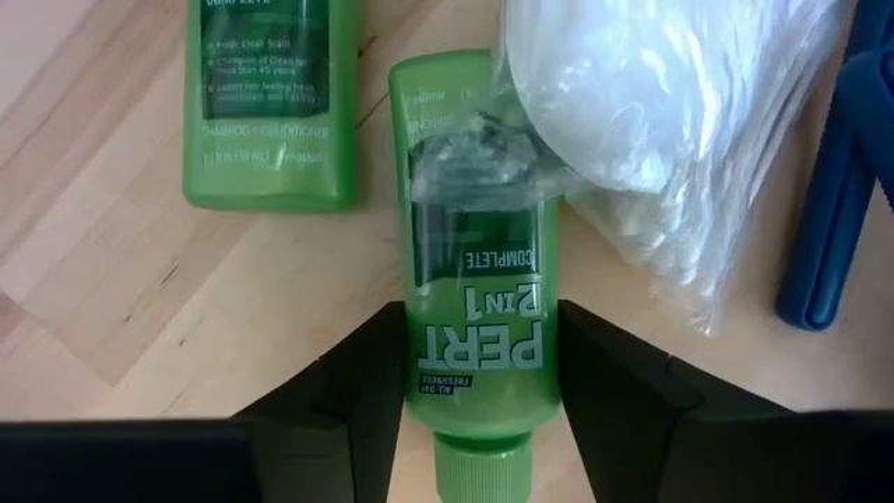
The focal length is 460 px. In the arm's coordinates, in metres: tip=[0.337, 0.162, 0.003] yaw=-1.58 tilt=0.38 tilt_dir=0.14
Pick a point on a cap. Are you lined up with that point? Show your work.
Cap: pixel (481, 468)
Where the gripper would land: (488, 326)
Gap right in the picture ≈ -0.002 m
Gap up in the picture ≈ -0.027 m
Picture right, in the arm's axes = (cos(yaw), sin(yaw)) = (cos(-1.58), sin(-1.58)) = (-0.009, -1.000)
Picture up, in the arm's axes = (-sin(yaw), cos(yaw)) = (1.000, -0.009)
Move = gap right × picture right + gap up × picture up = -0.002 × (-0.009, -1.000) + (-0.027) × (1.000, -0.009) = (-0.027, 0.002) m
Goal = tip + move = (0.337, 0.162) + (-0.027, 0.002) = (0.310, 0.164) m
Length of the move = √((-0.027)² + 0.002²) = 0.027 m
Lined up (within 0.02 m)? 0.027 ≥ 0.02, so no
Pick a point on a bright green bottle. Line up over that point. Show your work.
Bright green bottle: pixel (475, 302)
Where the gripper would land: (488, 326)
Gap right in the picture ≈ -0.003 m
Gap up in the picture ≈ 0.008 m
Picture right, in the arm's axes = (cos(yaw), sin(yaw)) = (cos(-1.58), sin(-1.58)) = (-0.009, -1.000)
Picture up, in the arm's axes = (-sin(yaw), cos(yaw)) = (1.000, -0.009)
Move = gap right × picture right + gap up × picture up = -0.003 × (-0.009, -1.000) + 0.008 × (1.000, -0.009) = (0.008, 0.003) m
Goal = tip + move = (0.337, 0.162) + (0.008, 0.003) = (0.345, 0.165) m
Length of the move = √(0.008² + 0.003²) = 0.009 m
Lined up before the move (within 0.02 m)? 0.009 < 0.02, so yes
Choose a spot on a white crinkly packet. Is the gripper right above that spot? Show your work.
White crinkly packet: pixel (657, 126)
Where the gripper would land: (488, 326)
Gap right in the picture ≈ 0.029 m
Gap up in the picture ≈ 0.039 m
Picture right, in the arm's axes = (cos(yaw), sin(yaw)) = (cos(-1.58), sin(-1.58)) = (-0.009, -1.000)
Picture up, in the arm's axes = (-sin(yaw), cos(yaw)) = (1.000, -0.009)
Move = gap right × picture right + gap up × picture up = 0.029 × (-0.009, -1.000) + 0.039 × (1.000, -0.009) = (0.039, -0.029) m
Goal = tip + move = (0.337, 0.162) + (0.039, -0.029) = (0.376, 0.133) m
Length of the move = √(0.039² + (-0.029)²) = 0.049 m
Lined up (within 0.02 m)? 0.049 ≥ 0.02, so no
